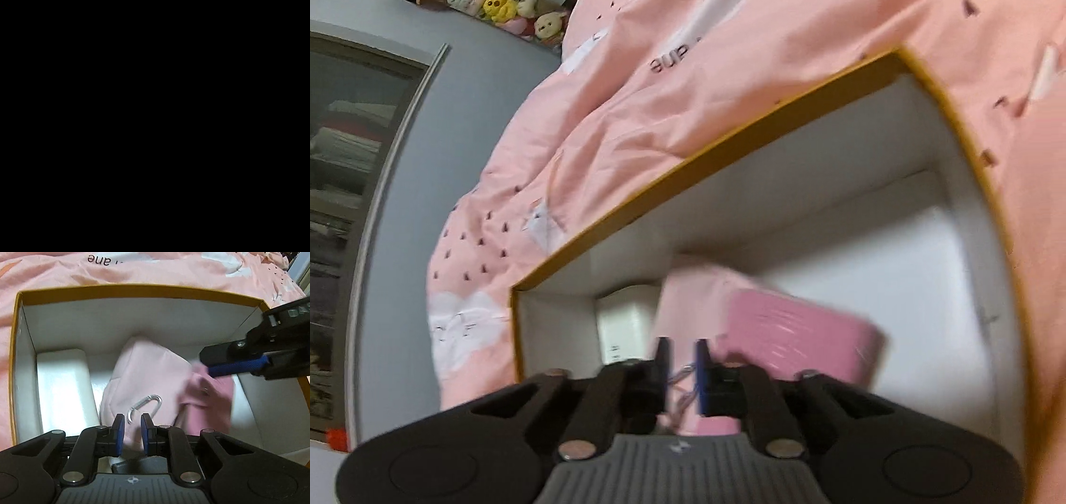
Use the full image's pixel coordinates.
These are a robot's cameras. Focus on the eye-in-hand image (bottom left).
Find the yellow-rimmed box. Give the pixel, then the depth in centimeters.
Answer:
(137,288), 16.0 centimeters

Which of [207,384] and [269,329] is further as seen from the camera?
[207,384]

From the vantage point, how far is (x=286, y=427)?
230mm

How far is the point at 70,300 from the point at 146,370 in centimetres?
10.3

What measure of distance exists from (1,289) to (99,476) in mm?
286

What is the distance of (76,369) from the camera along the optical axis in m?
0.193

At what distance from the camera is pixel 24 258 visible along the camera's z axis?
0.227 m

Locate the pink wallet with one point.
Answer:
[207,398]

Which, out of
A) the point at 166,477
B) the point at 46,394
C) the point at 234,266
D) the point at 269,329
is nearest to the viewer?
the point at 166,477

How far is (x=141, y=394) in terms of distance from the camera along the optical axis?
0.191 meters

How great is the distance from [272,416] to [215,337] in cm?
14.7

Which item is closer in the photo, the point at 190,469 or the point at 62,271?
the point at 190,469

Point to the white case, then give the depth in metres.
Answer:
(63, 385), 0.180 metres

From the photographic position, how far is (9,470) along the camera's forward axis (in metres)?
0.051

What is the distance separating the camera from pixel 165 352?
0.225 meters

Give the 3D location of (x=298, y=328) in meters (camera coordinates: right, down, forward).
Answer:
(0.092, -0.029, 0.099)

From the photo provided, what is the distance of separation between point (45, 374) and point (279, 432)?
306mm

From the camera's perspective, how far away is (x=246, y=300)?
0.226 m

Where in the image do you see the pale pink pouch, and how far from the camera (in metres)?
[147,376], 0.204 metres

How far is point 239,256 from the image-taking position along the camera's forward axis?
0.649 meters

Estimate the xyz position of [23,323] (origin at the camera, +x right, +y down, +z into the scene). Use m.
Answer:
(-0.104, -0.044, 0.131)
